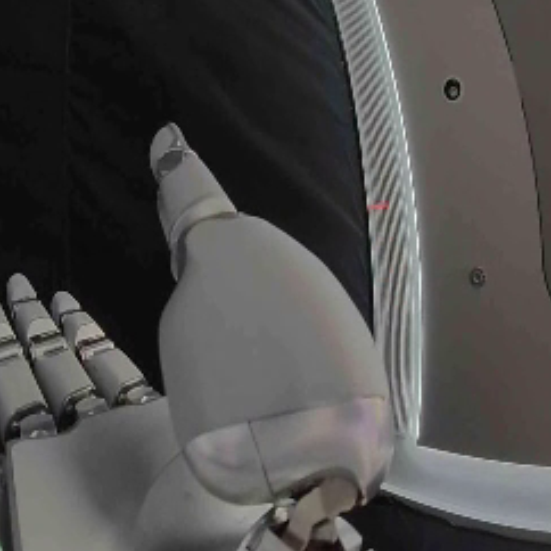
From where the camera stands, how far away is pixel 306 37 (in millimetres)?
1075

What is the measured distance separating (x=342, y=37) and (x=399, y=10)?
0.983 feet

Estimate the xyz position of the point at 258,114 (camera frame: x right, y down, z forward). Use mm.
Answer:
(-34, -363, 829)

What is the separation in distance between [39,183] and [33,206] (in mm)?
38

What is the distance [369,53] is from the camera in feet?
4.159

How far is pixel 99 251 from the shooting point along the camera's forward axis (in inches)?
19.72

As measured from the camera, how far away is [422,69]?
1207mm

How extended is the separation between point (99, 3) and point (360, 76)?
1158mm

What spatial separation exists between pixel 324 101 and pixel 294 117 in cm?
23.3

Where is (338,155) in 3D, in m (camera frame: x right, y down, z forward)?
(0.250, -0.349, 1.144)

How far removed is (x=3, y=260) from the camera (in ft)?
1.213

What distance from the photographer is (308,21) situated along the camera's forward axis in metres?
1.105

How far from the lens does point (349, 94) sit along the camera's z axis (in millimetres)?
1291

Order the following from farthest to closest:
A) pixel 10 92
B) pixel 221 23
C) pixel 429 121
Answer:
pixel 429 121
pixel 221 23
pixel 10 92

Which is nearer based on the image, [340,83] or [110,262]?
[110,262]

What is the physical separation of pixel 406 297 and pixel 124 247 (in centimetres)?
110.3

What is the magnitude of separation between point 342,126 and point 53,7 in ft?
3.524

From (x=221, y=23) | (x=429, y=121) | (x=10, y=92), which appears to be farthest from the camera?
(x=429, y=121)

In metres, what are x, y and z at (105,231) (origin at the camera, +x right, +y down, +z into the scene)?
(-0.318, -0.064, 0.512)

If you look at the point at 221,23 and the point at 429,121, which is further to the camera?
the point at 429,121

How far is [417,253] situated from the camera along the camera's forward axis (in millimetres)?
1296

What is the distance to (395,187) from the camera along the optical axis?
1.263m

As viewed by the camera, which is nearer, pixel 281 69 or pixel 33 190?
pixel 33 190
